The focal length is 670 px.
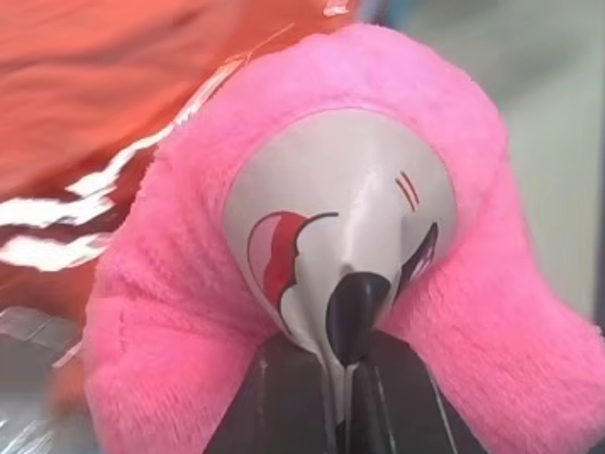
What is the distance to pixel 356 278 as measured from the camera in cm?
7.8

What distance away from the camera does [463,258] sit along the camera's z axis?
0.332 ft

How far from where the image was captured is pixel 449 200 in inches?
3.75

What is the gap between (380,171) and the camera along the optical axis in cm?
8.8

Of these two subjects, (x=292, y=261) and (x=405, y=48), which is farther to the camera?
(x=405, y=48)

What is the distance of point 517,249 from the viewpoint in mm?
108

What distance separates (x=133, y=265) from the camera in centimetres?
10.7

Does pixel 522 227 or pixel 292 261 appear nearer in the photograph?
pixel 292 261

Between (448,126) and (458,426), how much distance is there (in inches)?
1.94

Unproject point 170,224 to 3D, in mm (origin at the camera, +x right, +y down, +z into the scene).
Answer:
(-20, 0, 103)

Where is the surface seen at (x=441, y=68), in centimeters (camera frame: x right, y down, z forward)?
(2.3, -2.6, 11.5)

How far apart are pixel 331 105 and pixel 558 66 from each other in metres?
0.242

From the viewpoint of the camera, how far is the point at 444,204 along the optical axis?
0.309ft

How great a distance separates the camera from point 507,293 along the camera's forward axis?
101mm

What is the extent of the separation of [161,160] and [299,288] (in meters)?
0.047

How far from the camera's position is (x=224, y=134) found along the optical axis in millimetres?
102

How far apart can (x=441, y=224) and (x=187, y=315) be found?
0.040m

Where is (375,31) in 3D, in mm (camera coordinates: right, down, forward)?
(12, -34, 120)
